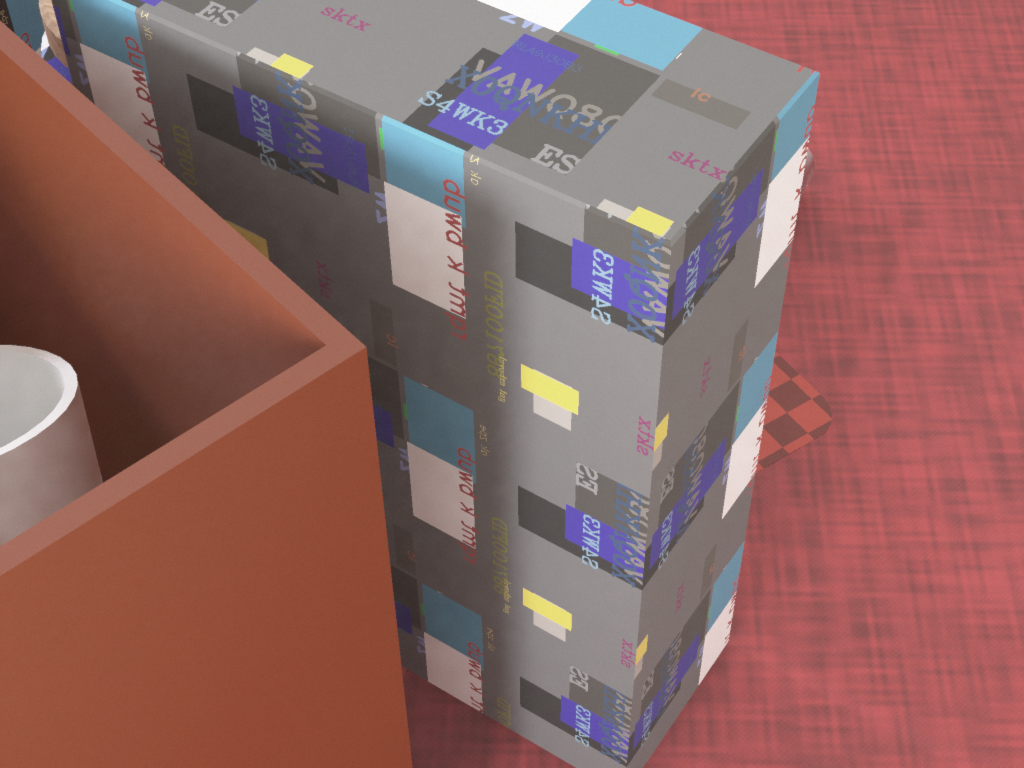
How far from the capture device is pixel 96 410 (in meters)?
0.458

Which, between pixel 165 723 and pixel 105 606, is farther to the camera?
pixel 165 723

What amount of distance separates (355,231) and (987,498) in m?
0.271

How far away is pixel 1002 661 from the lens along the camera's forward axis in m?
0.513

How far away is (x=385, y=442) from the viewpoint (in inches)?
16.91

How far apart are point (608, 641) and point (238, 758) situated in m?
0.112

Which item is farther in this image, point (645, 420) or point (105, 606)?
point (645, 420)

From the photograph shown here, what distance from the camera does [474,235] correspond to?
352 millimetres

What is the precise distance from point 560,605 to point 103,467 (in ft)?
0.473

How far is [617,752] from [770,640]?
0.246 ft

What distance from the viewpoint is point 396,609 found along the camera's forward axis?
1.605 feet

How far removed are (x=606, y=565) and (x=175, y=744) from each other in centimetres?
11.8

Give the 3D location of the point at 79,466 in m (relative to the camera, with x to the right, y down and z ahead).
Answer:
(-0.100, 0.019, 0.391)

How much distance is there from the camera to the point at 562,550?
0.415 m

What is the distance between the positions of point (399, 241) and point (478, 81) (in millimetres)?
40

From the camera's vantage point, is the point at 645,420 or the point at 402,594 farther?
the point at 402,594

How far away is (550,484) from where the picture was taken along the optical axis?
39.8cm

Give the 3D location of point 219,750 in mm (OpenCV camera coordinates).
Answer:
(-61, 76, 350)

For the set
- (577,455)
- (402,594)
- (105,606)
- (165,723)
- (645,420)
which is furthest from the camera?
(402,594)

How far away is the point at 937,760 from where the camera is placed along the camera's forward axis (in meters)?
0.492

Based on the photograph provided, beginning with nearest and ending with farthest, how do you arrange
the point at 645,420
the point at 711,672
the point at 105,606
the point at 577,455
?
the point at 105,606 → the point at 645,420 → the point at 577,455 → the point at 711,672

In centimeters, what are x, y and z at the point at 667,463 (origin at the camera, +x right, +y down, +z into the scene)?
(3.5, 1.8, 37.9)

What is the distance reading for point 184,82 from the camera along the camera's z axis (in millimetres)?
376
